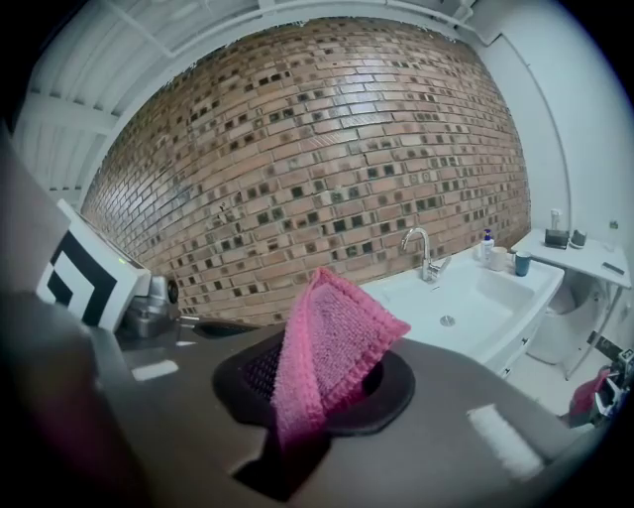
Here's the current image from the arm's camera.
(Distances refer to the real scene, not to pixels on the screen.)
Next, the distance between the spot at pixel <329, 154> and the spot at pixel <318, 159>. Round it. 5 cm.
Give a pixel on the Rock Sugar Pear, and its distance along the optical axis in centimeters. No Rock Sugar Pear in this image.
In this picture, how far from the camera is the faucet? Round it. 57 cm.
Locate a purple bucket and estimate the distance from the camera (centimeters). Not in the image.
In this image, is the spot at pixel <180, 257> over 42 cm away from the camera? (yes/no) Yes.
